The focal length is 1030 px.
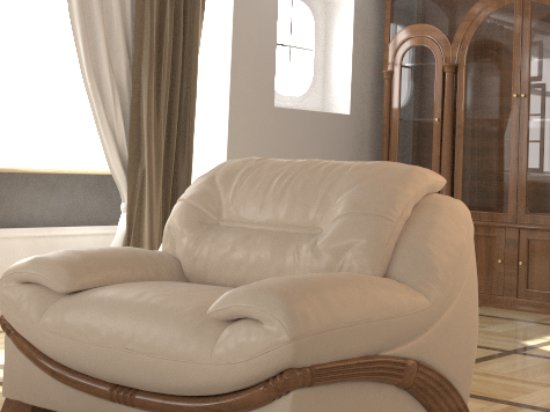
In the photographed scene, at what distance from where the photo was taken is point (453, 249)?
325 centimetres

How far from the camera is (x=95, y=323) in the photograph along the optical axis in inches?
123

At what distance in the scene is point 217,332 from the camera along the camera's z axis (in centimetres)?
284

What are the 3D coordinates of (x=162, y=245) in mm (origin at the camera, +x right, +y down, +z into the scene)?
(-403, 141, 3777)

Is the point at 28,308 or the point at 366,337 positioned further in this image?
the point at 28,308

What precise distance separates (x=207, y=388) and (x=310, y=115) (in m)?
4.25

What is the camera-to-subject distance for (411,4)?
7.13 metres

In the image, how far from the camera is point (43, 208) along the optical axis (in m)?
6.45

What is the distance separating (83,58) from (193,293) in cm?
290

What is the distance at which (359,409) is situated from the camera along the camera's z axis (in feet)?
9.45

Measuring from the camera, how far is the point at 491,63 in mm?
6708

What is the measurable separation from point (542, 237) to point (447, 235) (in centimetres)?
337

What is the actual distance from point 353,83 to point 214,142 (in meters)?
1.34

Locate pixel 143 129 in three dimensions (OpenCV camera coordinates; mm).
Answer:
(-753, -444, 5940)

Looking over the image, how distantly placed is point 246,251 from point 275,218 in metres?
0.15

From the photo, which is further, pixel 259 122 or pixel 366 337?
pixel 259 122

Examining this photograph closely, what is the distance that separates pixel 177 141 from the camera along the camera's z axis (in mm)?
6188

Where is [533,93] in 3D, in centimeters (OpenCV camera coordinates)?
(167, -73, 650)

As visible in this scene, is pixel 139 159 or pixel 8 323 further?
pixel 139 159

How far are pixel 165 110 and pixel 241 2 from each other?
2.79 ft

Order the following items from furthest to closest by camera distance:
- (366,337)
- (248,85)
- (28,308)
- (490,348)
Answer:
1. (248,85)
2. (490,348)
3. (28,308)
4. (366,337)

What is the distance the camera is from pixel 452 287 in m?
3.21

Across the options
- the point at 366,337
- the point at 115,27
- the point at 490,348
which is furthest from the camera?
the point at 115,27
